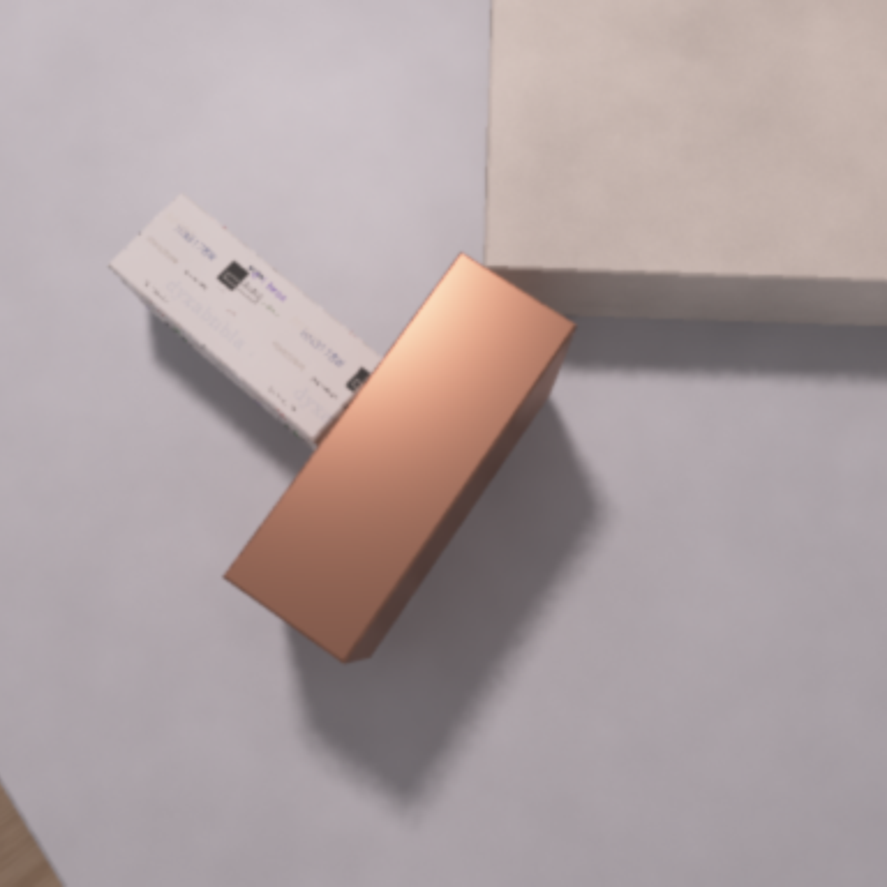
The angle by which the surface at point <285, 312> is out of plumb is 90 degrees.
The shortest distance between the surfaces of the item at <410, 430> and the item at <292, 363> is 0.3 inches.
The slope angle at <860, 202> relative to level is 0 degrees.
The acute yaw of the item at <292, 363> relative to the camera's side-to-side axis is 41 degrees.
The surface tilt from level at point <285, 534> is 0 degrees.
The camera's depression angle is 78 degrees.
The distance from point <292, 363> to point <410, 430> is 2.3 inches.
